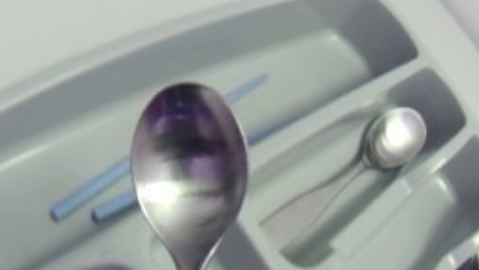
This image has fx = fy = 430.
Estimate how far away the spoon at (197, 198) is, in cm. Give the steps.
True span ≈ 2.6 cm
Edge pixels: (138, 206), (246, 193)
Span in pixels = √((246 - 138)² + (206 - 193)²) = 109 px
Depth = focal length · true span / span in pixels = 430 · 2.6 / 109 = 10.3 cm
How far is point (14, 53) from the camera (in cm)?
23.5
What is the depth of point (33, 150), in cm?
21.4
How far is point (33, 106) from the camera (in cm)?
19.3
